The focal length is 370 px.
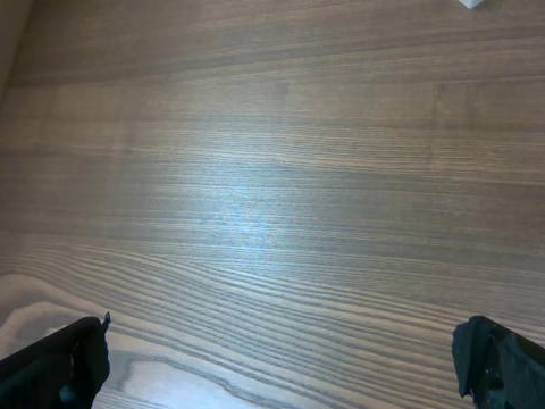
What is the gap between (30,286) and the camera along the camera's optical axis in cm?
48.9

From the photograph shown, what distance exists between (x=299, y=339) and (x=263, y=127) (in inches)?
9.29

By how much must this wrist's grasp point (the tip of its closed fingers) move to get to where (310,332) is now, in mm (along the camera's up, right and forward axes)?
(-93, 35, 269)

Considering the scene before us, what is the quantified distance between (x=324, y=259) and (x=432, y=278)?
10.4 centimetres

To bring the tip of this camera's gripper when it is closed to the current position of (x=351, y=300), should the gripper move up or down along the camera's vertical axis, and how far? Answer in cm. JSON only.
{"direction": "down", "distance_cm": 6.0}

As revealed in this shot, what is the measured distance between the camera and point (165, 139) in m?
0.473

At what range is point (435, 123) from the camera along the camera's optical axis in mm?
370

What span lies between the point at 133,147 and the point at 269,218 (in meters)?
0.216

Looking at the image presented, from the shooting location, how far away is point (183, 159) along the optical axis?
0.457 metres

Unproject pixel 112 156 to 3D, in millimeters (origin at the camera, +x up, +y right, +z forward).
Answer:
(64, -210, 493)

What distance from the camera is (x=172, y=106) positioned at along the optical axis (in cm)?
48.1

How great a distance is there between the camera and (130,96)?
509mm

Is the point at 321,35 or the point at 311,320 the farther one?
the point at 321,35

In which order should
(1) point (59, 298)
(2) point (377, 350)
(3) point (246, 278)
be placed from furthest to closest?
(1) point (59, 298)
(3) point (246, 278)
(2) point (377, 350)

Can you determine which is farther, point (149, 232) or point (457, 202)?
point (149, 232)

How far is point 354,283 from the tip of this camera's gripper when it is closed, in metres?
0.280

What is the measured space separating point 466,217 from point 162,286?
13.03 inches

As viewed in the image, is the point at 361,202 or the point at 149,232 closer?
the point at 361,202

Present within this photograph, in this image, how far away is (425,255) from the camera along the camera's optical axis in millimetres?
345

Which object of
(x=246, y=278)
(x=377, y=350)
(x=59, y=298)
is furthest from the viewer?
(x=59, y=298)

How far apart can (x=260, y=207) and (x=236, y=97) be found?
0.145m

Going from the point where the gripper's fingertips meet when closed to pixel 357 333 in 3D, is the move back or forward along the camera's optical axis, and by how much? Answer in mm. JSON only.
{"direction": "forward", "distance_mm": 255}

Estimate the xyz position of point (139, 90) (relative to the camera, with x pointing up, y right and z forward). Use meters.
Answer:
(0.155, -0.181, 0.506)

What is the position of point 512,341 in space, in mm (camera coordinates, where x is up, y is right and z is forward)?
(-29, 51, 75)

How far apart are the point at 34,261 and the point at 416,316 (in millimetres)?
476

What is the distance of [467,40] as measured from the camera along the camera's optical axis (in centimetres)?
37.9

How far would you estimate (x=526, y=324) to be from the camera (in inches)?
12.08
